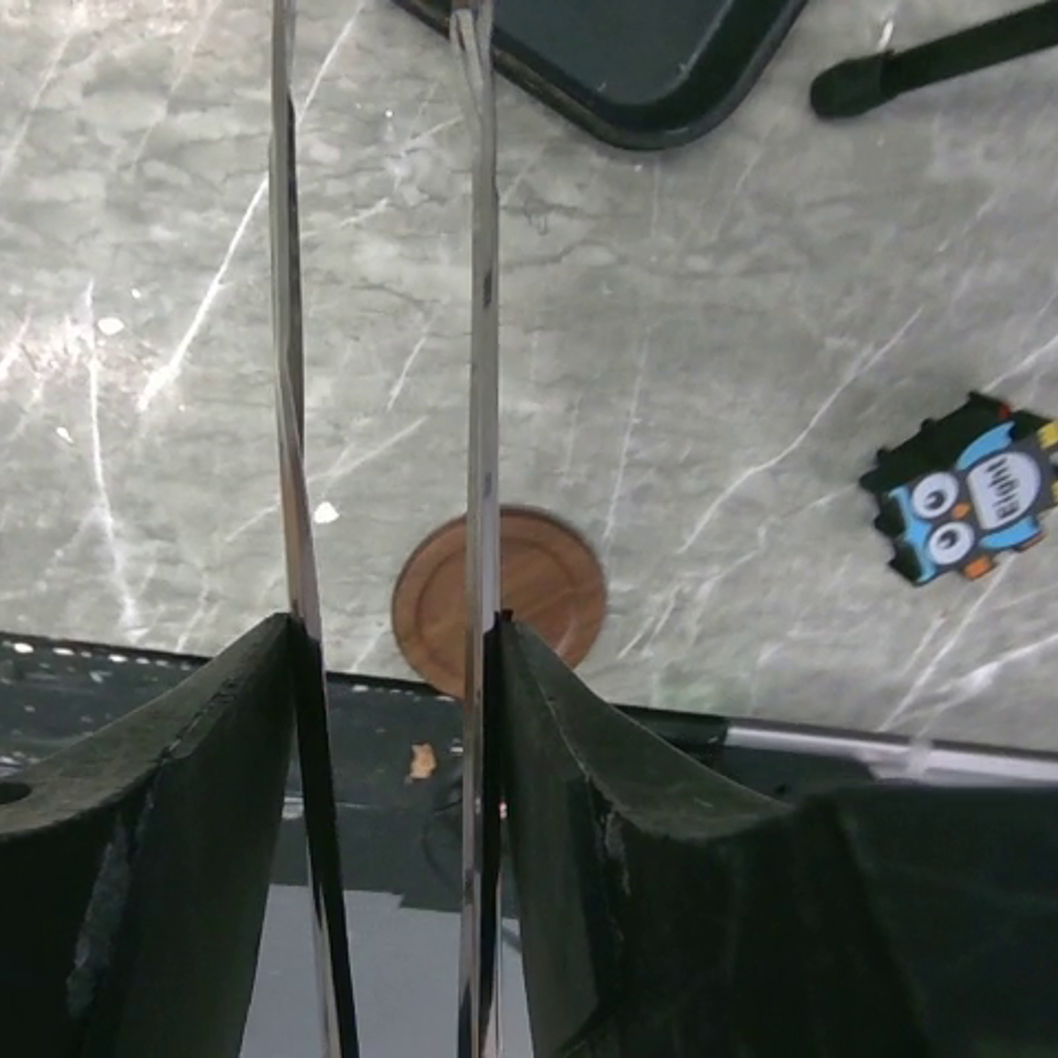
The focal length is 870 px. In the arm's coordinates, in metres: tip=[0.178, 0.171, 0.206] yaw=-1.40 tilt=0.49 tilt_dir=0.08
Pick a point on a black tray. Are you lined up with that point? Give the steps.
Black tray: at (646, 76)
Where the gripper would land: (394, 381)
Error right in the picture ≈ 0.089 m
Error up in the picture ≈ 0.105 m
Picture right, in the arm's axes = (cos(yaw), sin(yaw)) = (cos(-1.40), sin(-1.40)) = (0.170, -0.985)
Picture up, in the arm's axes = (-sin(yaw), cos(yaw)) = (0.985, 0.170)
Move = error right × picture right + error up × picture up = 0.089 × (0.170, -0.985) + 0.105 × (0.985, 0.170) = (0.119, -0.070) m
Goal = tip + move = (0.178, 0.171) + (0.119, -0.070) = (0.297, 0.101) m
Length of the move = √(0.119² + (-0.070)²) = 0.138 m
Lined up (within 0.02 m)? 0.138 ≥ 0.02, so no
